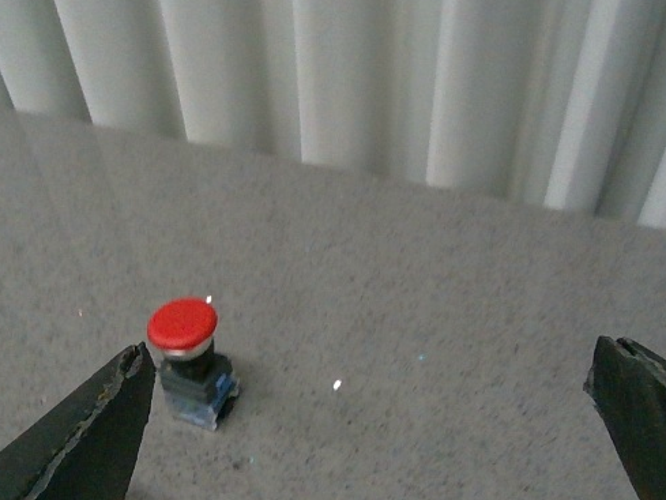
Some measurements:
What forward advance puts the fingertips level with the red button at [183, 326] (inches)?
Roughly 6.1 inches.
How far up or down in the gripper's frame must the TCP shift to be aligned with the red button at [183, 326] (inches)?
Down: 4.7 inches.
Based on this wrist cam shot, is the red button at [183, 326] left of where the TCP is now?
yes
